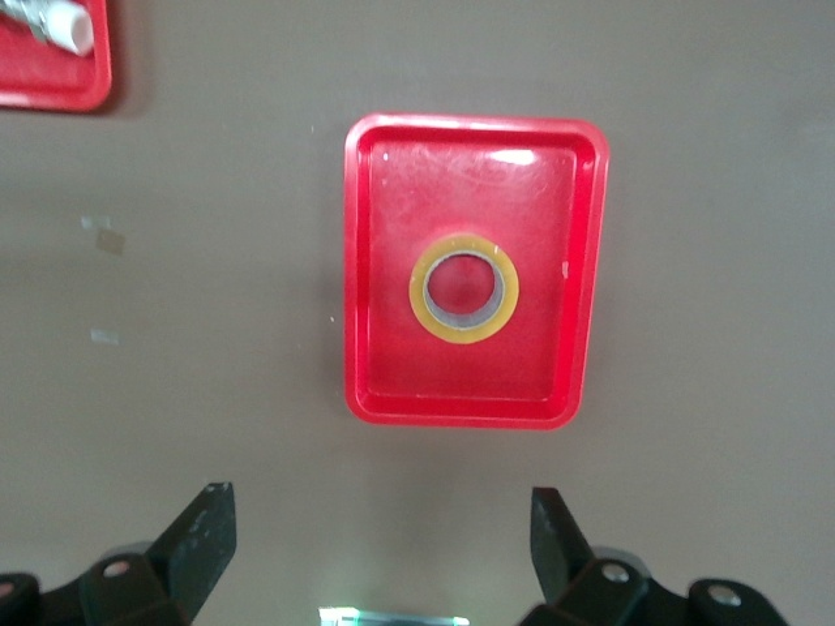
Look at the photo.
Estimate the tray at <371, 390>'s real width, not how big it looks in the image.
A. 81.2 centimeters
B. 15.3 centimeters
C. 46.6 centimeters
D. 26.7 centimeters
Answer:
D. 26.7 centimeters
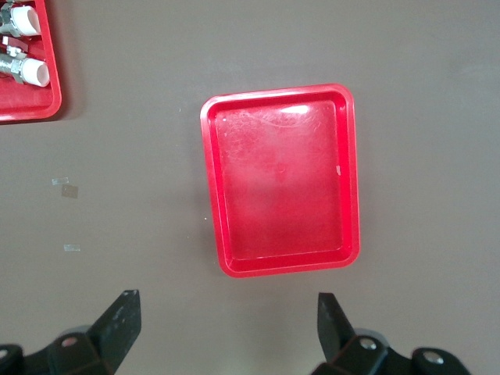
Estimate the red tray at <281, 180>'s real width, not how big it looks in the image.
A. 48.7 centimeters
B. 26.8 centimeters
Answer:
B. 26.8 centimeters
